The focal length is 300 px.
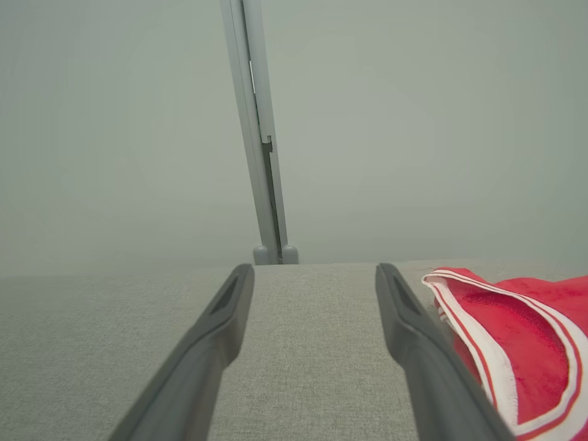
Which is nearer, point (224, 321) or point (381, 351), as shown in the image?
point (224, 321)

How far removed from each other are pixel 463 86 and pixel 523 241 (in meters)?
0.388

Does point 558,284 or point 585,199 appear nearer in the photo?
point 558,284

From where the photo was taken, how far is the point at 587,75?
1.768ft

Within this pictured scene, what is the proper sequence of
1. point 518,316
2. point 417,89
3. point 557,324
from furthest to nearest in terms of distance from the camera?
point 417,89
point 518,316
point 557,324

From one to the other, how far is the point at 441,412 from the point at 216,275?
0.398m

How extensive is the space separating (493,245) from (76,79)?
0.994 m

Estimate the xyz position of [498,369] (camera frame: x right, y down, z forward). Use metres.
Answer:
(0.130, 0.094, 0.177)

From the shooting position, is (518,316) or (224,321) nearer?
(224,321)

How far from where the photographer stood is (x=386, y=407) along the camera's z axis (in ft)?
0.673

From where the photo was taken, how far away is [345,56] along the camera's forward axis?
0.589 meters

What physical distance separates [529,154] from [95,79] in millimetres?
912

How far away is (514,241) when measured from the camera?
0.686m

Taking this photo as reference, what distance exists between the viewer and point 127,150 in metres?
0.712

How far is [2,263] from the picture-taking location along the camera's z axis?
2.883 ft

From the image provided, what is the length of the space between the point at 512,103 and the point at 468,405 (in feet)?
2.301

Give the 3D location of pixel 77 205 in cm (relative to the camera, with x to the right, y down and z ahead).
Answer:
(-54.3, -3.7, 78.0)

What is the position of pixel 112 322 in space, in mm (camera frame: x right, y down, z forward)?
(-200, 112, 331)

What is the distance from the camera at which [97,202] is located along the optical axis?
77.0 centimetres

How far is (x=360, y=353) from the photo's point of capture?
25.4cm

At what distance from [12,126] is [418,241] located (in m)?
0.979

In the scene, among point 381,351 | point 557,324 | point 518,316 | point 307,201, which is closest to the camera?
point 557,324

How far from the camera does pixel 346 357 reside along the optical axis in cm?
25.1
